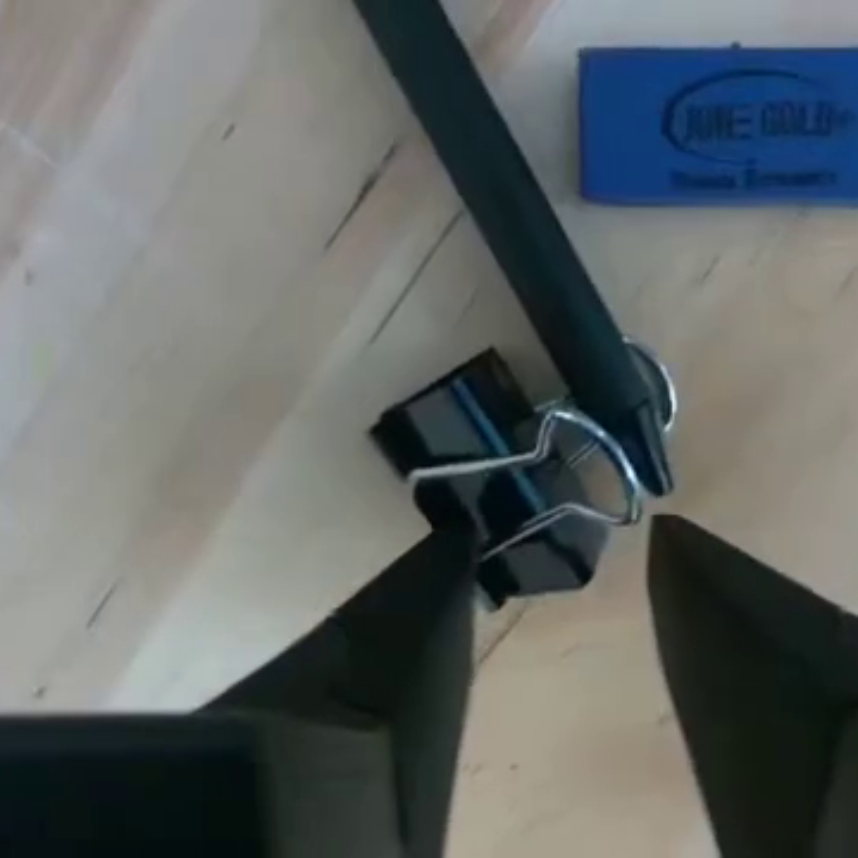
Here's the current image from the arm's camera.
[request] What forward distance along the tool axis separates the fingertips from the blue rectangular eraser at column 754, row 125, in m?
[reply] 0.013 m
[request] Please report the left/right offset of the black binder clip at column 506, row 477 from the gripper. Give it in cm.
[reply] Left: 1.0 cm
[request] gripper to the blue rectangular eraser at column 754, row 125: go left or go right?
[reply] Right
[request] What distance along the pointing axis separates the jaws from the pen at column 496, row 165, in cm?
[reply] 1.2 cm
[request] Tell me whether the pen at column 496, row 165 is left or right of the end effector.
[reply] Left
